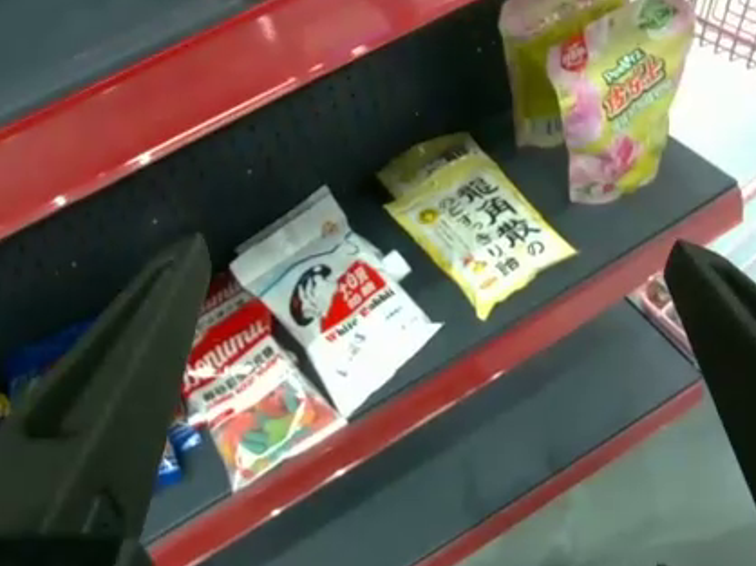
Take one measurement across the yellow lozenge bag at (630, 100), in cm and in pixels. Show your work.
True size: about 19.4 cm
Edges: (615, 12), (645, 183)
Size in the image = sqrt((645 - 615)^2 + (183 - 12)^2) = 174 px
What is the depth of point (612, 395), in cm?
97.5
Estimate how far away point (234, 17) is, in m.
0.27
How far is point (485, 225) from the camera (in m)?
0.68
